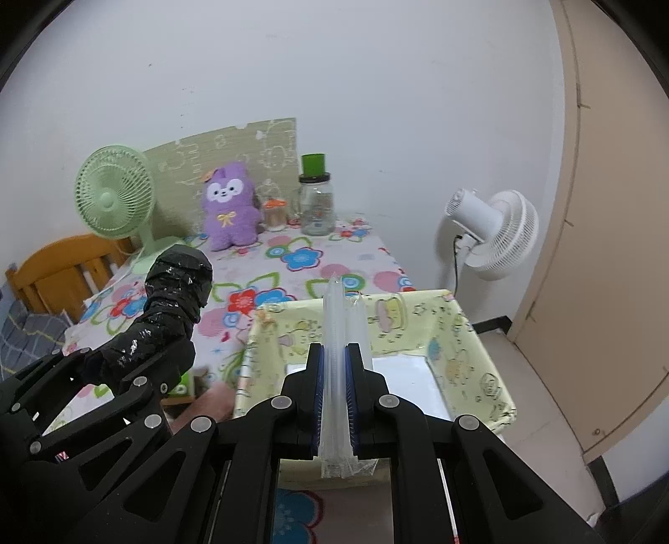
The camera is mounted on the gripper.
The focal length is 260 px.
### How much distance separates the camera from the surface at (313, 133)?
a. 0.28 m
b. 0.58 m
b

### closer to camera: the surface at (529, 395) or the surface at (490, 269)?
a. the surface at (490, 269)
b. the surface at (529, 395)
a

### What is the depth value of the surface at (278, 146)?
a. 0.58 m
b. 0.82 m
a

